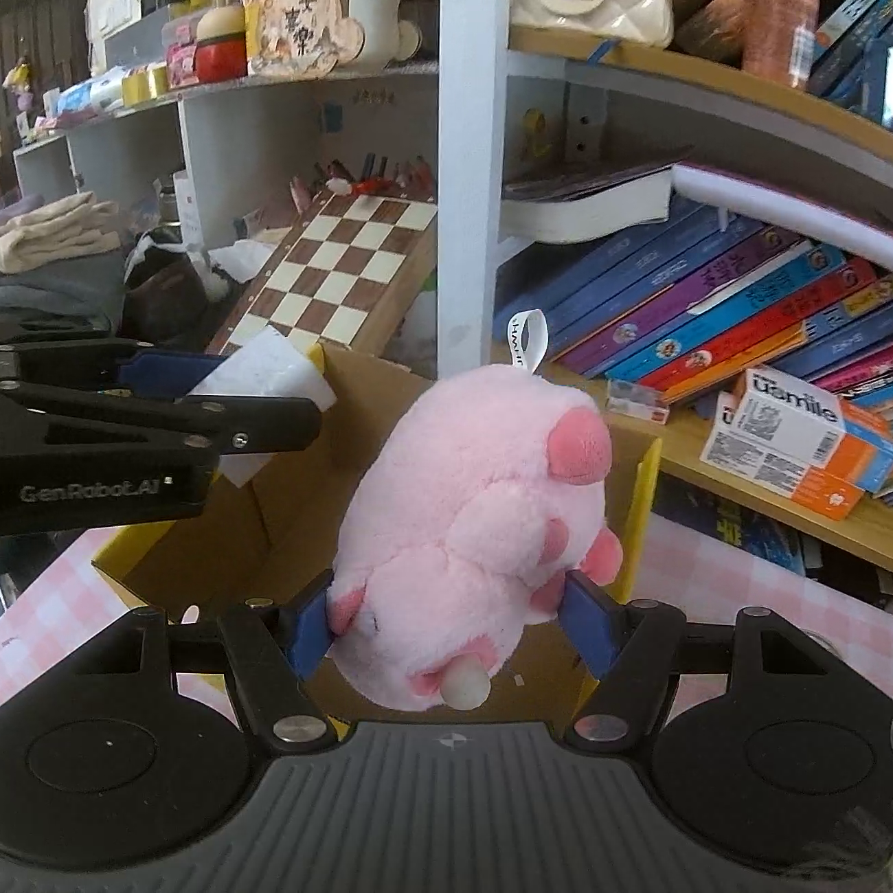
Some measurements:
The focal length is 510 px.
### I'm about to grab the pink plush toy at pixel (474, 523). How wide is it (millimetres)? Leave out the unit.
62

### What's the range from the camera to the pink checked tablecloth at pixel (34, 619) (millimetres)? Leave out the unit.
293

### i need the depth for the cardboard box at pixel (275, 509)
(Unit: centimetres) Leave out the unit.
35.4

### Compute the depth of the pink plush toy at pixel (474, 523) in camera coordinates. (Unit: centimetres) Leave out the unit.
11.4

